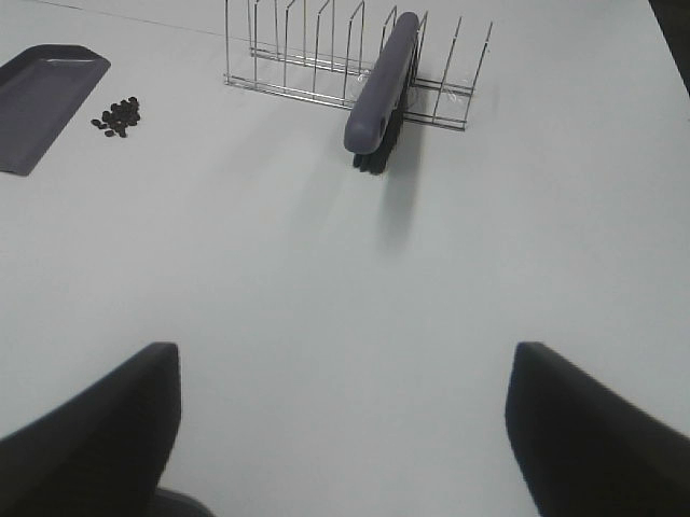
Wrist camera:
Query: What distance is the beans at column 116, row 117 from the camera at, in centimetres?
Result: about 59.6 centimetres
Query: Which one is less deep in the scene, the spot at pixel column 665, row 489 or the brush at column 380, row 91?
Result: the spot at pixel column 665, row 489
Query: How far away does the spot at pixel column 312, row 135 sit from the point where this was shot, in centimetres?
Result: about 60.5 centimetres
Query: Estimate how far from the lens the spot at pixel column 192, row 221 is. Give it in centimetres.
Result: about 49.9 centimetres
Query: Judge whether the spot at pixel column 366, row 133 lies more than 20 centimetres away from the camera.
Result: yes
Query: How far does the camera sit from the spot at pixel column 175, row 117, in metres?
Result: about 0.605 metres
